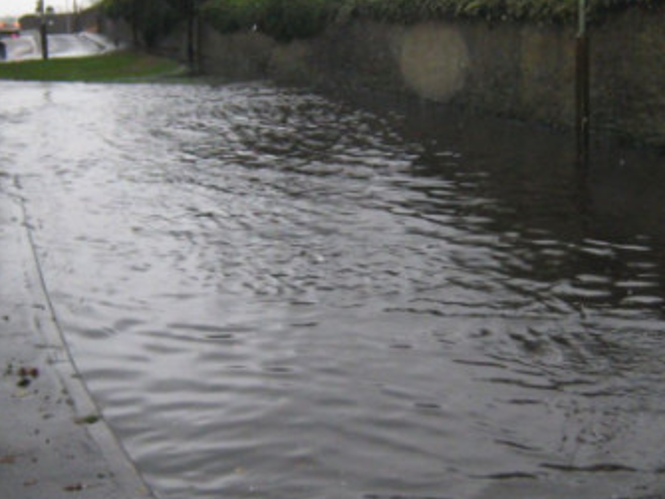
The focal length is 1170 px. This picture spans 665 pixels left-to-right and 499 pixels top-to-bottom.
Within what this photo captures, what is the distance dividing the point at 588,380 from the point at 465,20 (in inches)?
685

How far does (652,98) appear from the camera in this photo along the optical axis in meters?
16.0

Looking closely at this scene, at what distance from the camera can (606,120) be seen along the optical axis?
17.2 metres

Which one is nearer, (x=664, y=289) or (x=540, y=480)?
(x=540, y=480)

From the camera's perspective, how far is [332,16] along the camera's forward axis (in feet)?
107

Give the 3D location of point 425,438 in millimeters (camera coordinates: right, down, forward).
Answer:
(449, 903, 5644)

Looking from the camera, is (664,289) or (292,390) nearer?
(292,390)

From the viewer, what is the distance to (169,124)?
870 inches

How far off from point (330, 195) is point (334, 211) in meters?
1.14

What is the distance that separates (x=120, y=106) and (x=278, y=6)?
10.5 m

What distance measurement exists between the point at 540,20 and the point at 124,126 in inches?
307

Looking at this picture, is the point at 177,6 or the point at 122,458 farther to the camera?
the point at 177,6

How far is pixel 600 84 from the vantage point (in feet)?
56.8

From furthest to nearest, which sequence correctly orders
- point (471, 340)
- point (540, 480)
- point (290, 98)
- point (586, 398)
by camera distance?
1. point (290, 98)
2. point (471, 340)
3. point (586, 398)
4. point (540, 480)

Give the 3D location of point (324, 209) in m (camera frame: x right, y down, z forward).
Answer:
(-0.08, -0.41, 12.18)

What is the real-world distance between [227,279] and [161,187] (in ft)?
16.8

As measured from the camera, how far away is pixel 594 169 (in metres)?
14.4

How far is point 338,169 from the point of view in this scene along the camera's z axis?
15406 mm

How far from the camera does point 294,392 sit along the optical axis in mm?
6349

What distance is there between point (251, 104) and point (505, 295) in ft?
62.6

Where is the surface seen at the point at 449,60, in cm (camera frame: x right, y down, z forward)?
(240, -387, 2389)

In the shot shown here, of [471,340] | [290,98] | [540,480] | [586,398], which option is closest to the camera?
[540,480]

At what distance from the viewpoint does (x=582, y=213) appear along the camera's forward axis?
1139cm
